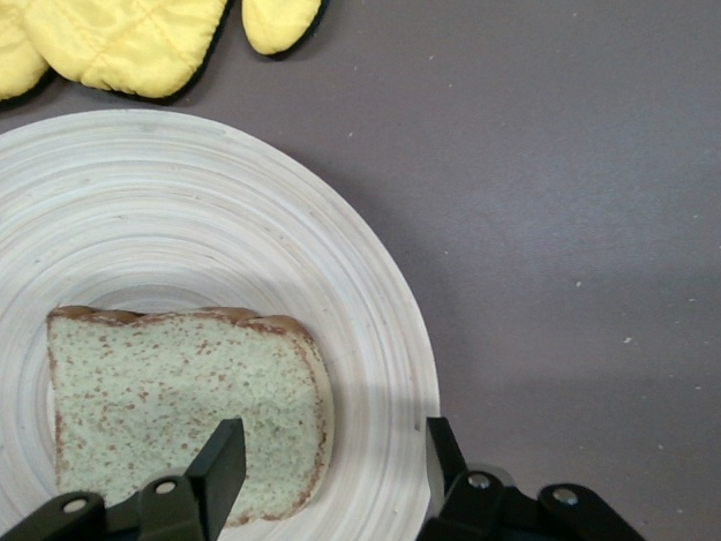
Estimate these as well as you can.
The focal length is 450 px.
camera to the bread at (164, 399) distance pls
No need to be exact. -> around 9 in
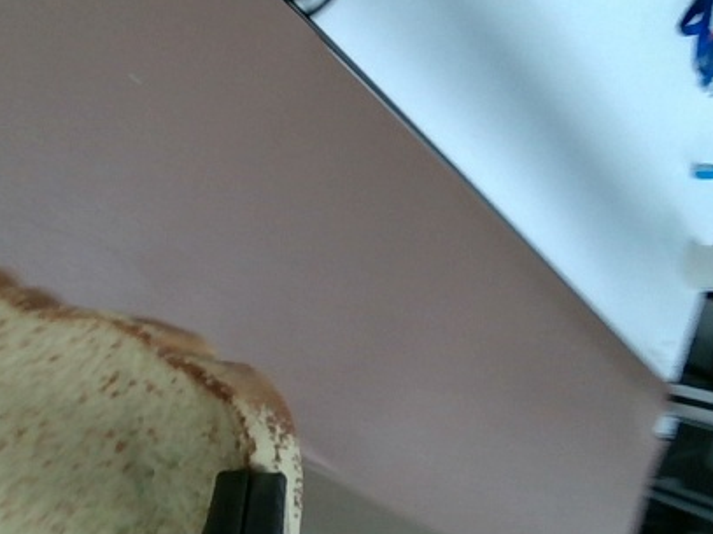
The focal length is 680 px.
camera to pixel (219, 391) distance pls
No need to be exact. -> around 6 in
